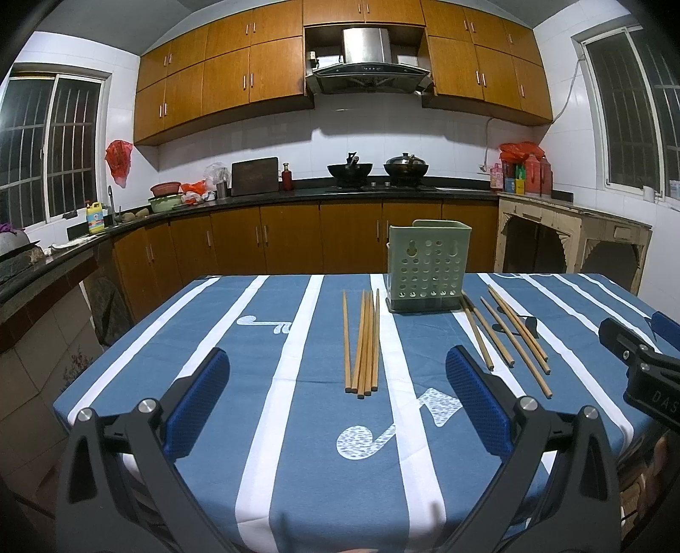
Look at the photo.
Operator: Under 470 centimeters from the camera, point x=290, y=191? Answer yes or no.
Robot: yes
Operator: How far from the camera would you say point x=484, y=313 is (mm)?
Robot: 404
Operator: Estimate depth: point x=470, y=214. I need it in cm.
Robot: 150.2
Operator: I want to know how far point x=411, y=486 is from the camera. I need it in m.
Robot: 0.154
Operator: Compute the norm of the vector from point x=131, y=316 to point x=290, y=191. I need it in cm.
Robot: 145.0
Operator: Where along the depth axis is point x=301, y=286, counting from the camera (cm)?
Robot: 54.7
